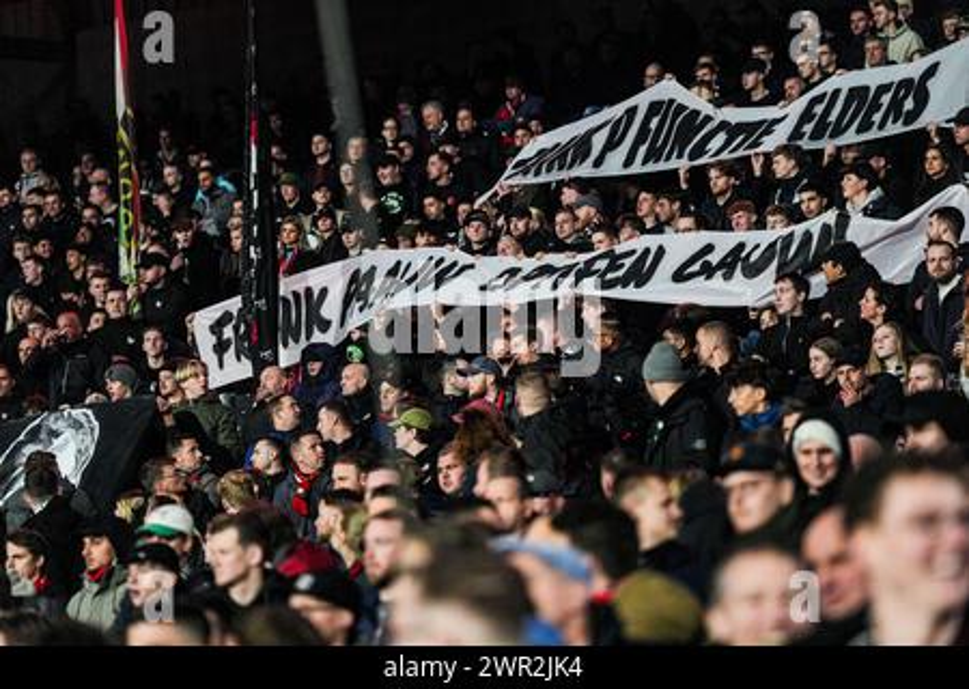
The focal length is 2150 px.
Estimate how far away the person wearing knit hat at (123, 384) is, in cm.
1348.4
